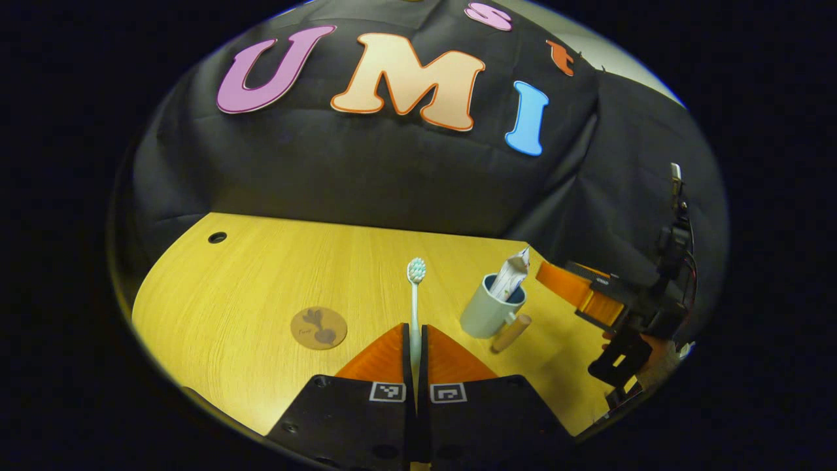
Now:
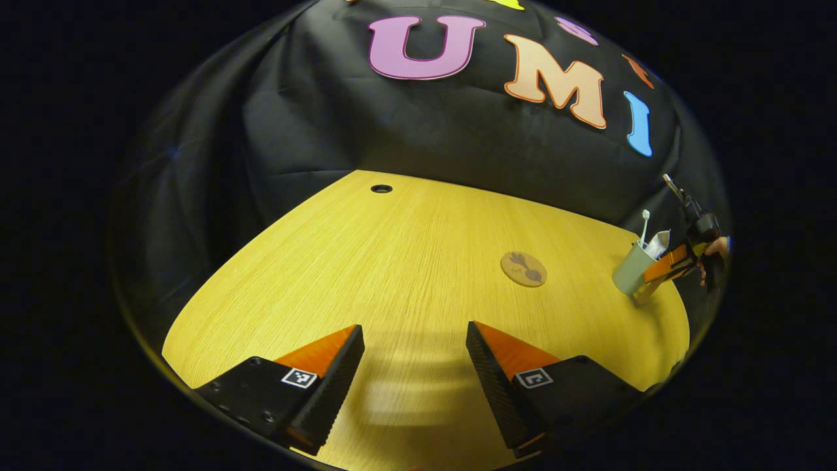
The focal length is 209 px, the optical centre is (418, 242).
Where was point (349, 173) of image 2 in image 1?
[202, 217]
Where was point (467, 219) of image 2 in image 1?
[275, 268]
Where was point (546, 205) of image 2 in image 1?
[397, 229]
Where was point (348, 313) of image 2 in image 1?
out of view
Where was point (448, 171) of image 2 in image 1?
[282, 206]
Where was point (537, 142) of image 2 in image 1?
[374, 160]
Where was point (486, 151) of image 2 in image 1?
[315, 180]
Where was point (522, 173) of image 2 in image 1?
[360, 198]
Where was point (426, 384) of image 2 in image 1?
out of view
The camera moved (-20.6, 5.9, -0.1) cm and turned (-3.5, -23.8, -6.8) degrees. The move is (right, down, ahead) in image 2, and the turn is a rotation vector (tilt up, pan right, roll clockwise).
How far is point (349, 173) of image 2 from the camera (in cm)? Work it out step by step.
In image 1: (202, 217)
Lens distortion: too large to triangulate
Depth ≈ 57.0 cm
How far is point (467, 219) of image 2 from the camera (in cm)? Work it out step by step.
In image 1: (275, 268)
Lens distortion: too large to triangulate
Depth ≈ 39.4 cm
